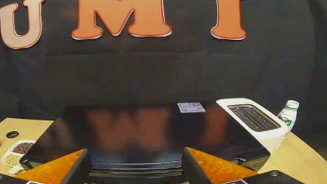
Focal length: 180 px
camera to the toaster oven near (132, 136) distance pls
Answer in centimeters. Roughly is fine.
28 cm
Using depth, how far is the toaster oven near (132, 136) from the spot at (266, 96), in centimeters? Roughly is fine.
79 cm
What's the camera's distance to the spot at (197, 161), in centimeters? Roughly is fine.
13 cm
Length of the straight line joining the spot at (270, 119) and the spot at (197, 161), in centimeters? Roughly is fine.
38 cm
Depth reading at the spot at (266, 96), in centimeters? Roughly is fine.
80 cm
the spot at (270, 119) further from lens than the spot at (30, 73)
Yes or no?
no
Is the spot at (239, 171) less than 5 cm from the camera? Yes or no?
no
Give me the range from the camera to the spot at (257, 66). Answer in centimeters. Roughly is fine.
74 cm
